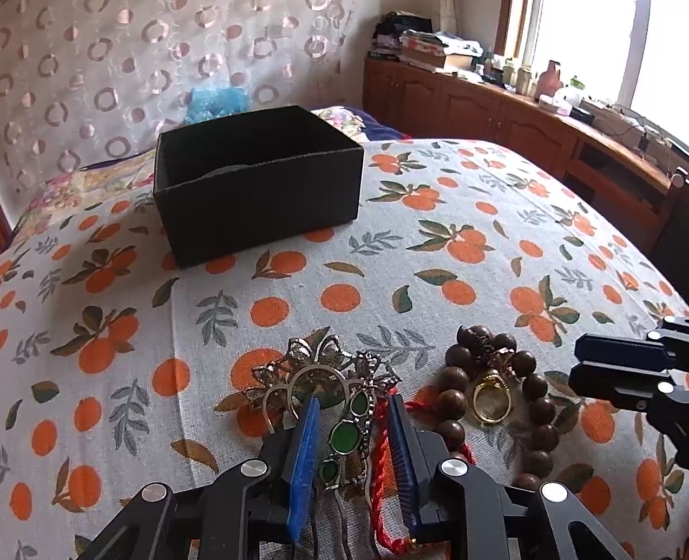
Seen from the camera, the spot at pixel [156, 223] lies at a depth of 232 millimeters.
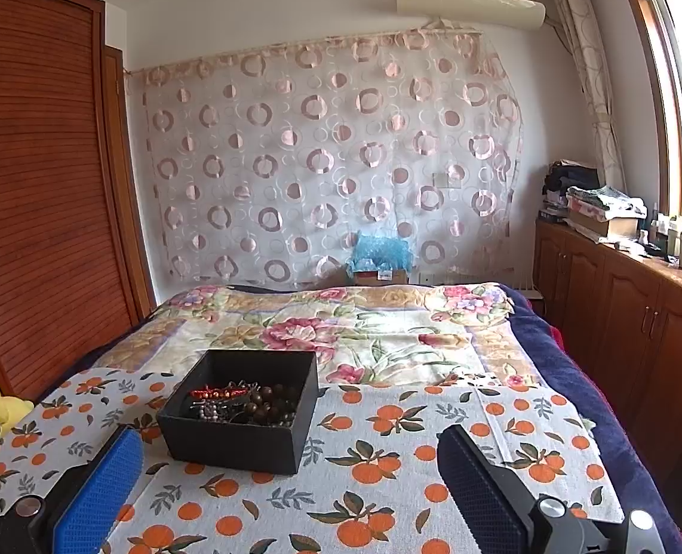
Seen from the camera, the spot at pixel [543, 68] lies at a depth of 1745 millimeters.
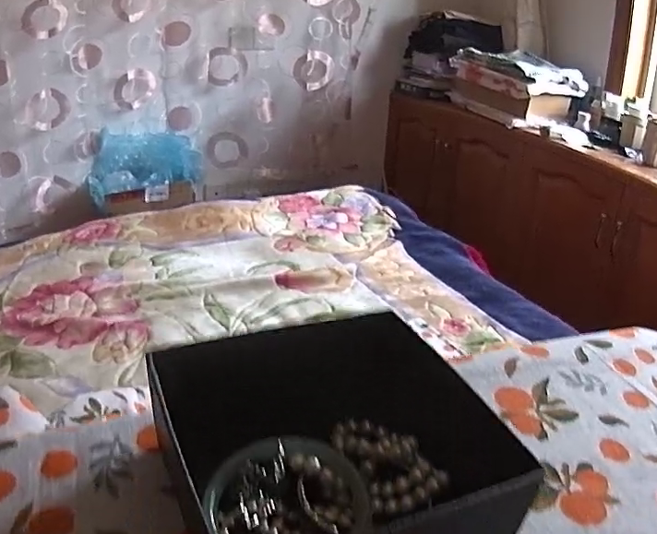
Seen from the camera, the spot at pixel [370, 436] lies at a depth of 277 millimeters.
